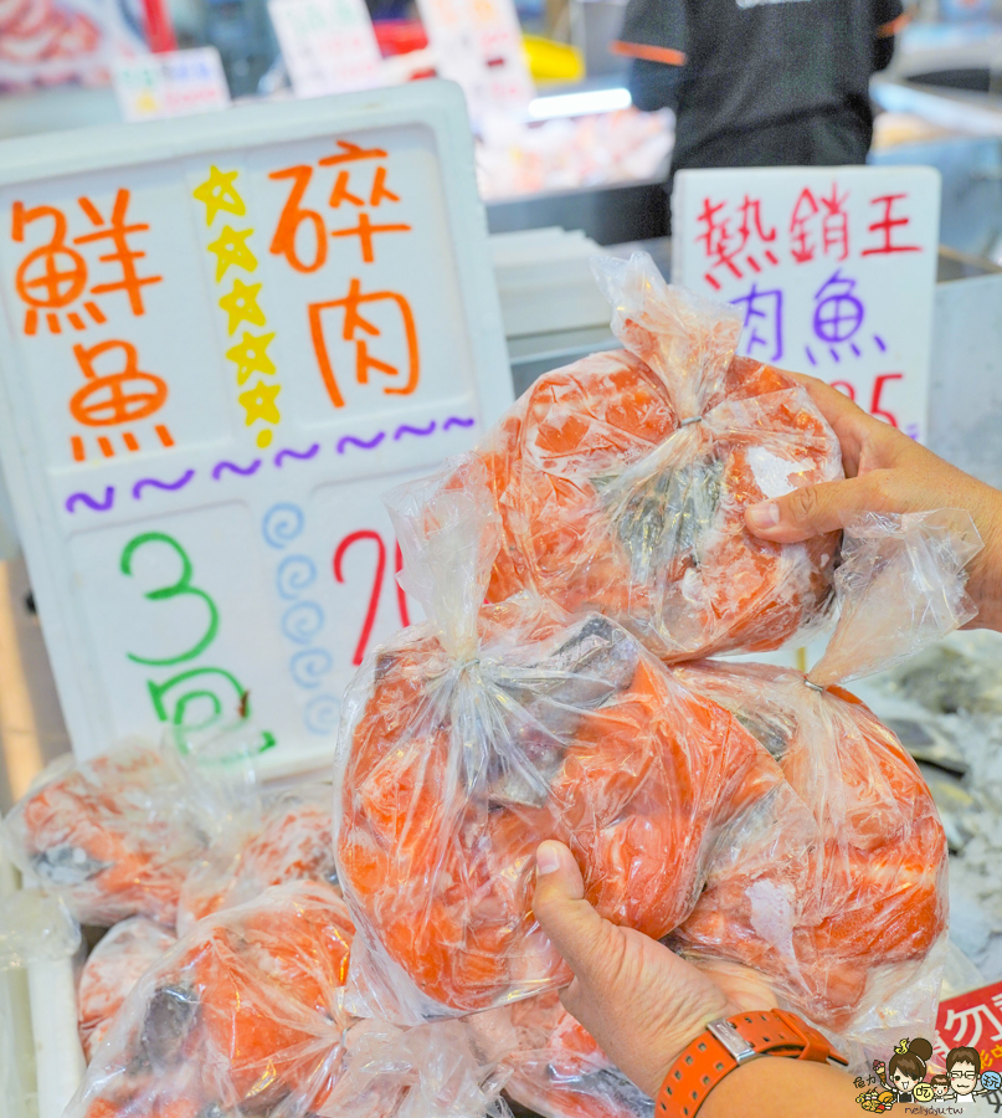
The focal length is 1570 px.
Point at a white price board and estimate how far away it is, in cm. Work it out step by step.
Location: (821, 272)
Endpoints: (679, 173), (928, 352)
Size in the image = √((928 − 679)² + (352 − 173)²) = 307 px
Physical size ≈ 22.4 cm
Distance from the camera = focal length × physical size ÷ size in the image = 1570 × 22.4 ÷ 307 = 114.6 cm
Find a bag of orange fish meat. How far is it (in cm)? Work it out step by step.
Location: (513, 774)
Endpoints: (478, 461), (503, 1003)
Size in the image = √((503 − 478)² + (1003 − 461)²) = 543 px
Physical size ≈ 24.5 cm
Distance from the camera = focal length × physical size ÷ size in the image = 1570 × 24.5 ÷ 543 = 70.8 cm
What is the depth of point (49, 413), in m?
1.029
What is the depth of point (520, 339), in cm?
119.0
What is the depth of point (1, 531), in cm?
118.6
